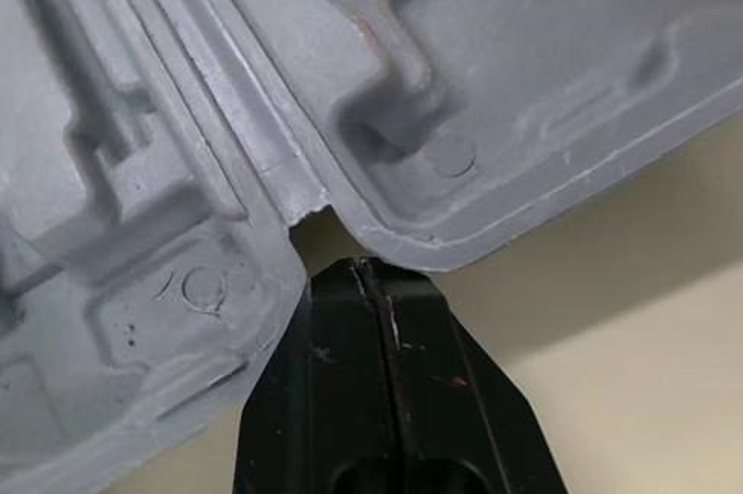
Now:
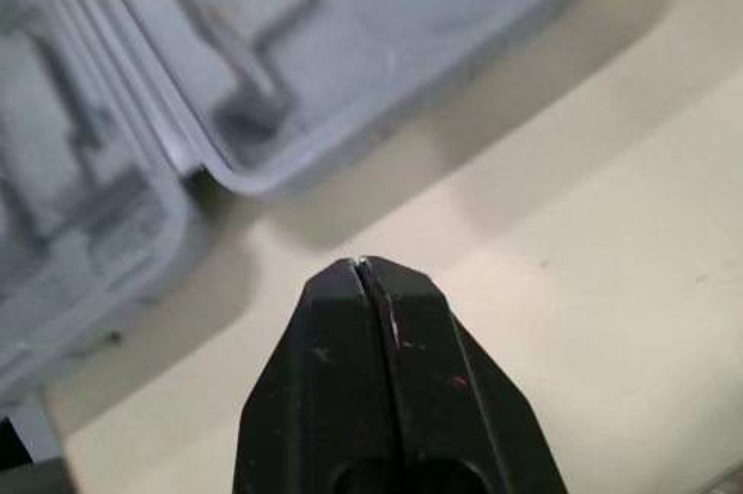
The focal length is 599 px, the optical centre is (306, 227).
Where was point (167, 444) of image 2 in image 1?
out of view
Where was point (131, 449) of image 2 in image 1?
out of view
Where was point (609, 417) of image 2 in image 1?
out of view
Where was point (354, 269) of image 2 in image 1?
on the gripper
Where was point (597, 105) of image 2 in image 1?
hidden
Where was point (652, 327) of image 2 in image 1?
out of view
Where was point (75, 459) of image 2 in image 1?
out of view
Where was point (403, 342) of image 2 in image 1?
on the gripper
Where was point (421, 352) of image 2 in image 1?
on the gripper
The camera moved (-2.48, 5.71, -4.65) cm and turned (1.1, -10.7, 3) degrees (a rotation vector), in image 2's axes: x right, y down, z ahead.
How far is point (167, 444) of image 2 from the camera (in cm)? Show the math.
Match in image 1: out of view, so can't triangulate
Estimated depth ≈ 15.7 cm
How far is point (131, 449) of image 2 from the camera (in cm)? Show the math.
Match in image 1: out of view, so can't triangulate
Estimated depth ≈ 16.0 cm
